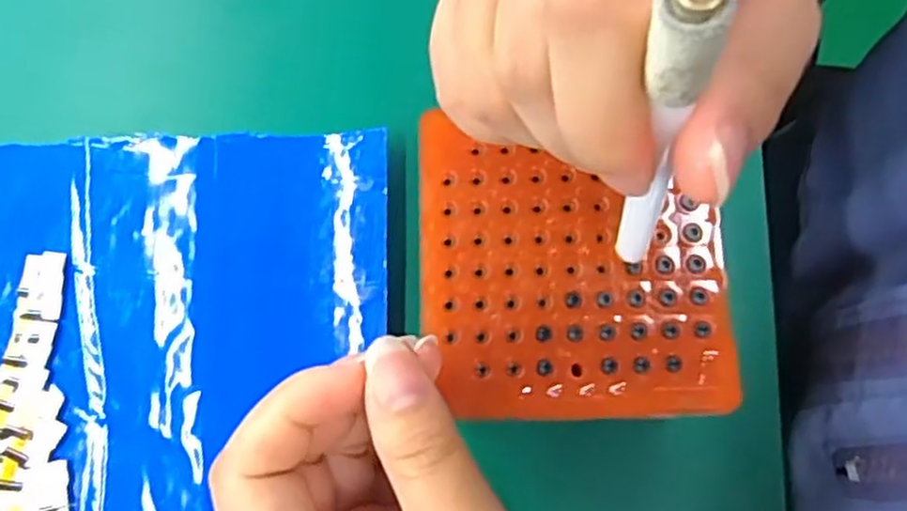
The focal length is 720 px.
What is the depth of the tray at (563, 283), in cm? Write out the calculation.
Endpoints: (421, 267), (725, 267)
Physical span ≈ 8.4 cm
Span in pixels = 725 − 421 = 304 px
Depth = focal length × physical span / span in pixels = 720 × 8.4 / 304 = 19.9 cm
